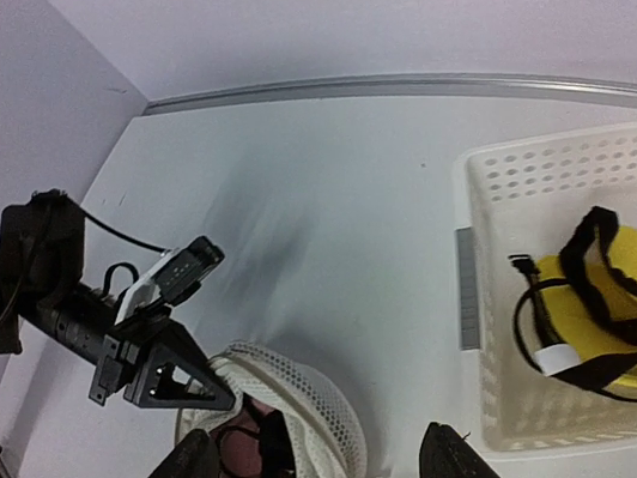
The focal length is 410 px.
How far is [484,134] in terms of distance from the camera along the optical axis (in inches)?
14.90

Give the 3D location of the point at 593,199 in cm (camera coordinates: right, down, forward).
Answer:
(23.2, -3.4, 29.4)

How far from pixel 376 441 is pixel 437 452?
0.759 ft

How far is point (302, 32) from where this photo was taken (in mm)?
497

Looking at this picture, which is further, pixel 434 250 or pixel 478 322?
pixel 434 250

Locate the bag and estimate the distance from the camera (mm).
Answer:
[303, 415], 252 mm

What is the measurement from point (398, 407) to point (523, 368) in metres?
0.100

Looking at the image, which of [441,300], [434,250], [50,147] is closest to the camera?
[441,300]

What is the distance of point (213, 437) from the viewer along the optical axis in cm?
31.6

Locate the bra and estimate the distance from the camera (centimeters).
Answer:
(249, 451), 30.5 centimeters

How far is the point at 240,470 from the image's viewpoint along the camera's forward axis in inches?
11.88

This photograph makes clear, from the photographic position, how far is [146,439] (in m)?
0.384

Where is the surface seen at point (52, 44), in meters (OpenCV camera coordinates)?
(-0.513, -0.375, 0.618)

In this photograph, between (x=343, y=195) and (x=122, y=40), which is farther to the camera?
(x=122, y=40)

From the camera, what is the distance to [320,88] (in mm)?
546

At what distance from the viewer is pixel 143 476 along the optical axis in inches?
14.32

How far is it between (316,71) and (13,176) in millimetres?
573

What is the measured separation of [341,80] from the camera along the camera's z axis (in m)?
0.538

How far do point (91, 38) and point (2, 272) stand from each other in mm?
634
